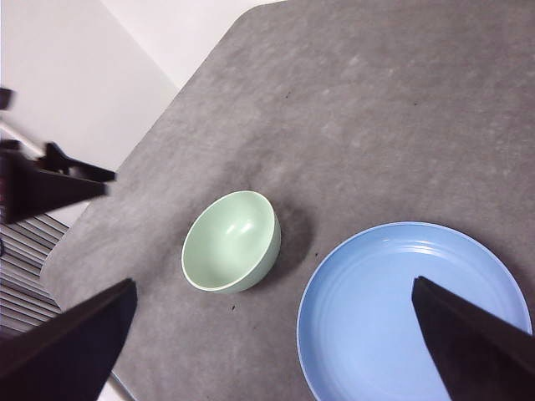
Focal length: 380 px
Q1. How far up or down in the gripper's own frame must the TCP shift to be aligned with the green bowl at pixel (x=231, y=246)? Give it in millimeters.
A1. down by 176 mm

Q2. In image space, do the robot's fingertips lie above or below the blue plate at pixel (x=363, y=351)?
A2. above

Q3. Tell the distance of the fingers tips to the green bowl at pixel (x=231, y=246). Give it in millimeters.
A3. 401 mm

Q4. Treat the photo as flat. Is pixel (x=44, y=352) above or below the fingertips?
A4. below

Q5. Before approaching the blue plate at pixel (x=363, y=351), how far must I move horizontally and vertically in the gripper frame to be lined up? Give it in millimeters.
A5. right by 83 mm; down by 188 mm

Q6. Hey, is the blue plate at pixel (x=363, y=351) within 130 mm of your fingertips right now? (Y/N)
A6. N

